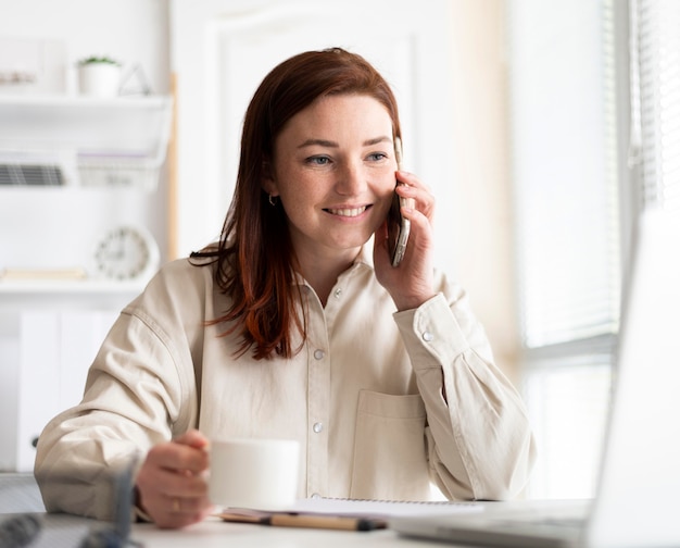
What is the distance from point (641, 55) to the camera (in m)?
2.39

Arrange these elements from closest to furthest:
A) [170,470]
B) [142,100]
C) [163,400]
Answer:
[170,470]
[163,400]
[142,100]

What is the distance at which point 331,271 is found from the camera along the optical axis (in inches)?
66.6

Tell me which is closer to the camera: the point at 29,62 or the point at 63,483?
the point at 63,483

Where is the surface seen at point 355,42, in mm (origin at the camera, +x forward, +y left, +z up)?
(3143, -52, 767)

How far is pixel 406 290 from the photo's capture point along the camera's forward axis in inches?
60.7

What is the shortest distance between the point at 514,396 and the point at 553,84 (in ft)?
5.79

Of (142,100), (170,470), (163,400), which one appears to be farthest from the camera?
(142,100)

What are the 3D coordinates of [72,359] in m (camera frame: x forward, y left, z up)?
(2.81, 0.80, -0.25)

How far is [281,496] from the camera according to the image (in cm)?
87

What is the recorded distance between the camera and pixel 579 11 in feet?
9.19

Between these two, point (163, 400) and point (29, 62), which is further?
point (29, 62)

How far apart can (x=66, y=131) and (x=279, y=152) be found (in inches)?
68.4

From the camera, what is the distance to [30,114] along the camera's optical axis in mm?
3033

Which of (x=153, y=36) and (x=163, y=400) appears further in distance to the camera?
(x=153, y=36)

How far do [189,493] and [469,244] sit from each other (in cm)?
242

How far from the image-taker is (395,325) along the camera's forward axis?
65.4 inches

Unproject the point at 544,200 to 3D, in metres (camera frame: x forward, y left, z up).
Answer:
(3.05, -0.66, 0.24)

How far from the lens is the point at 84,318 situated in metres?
2.83

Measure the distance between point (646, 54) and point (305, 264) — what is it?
3.91 feet

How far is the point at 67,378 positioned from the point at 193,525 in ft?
6.45

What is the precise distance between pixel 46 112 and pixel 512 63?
5.17 ft

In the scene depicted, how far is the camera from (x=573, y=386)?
9.32 feet
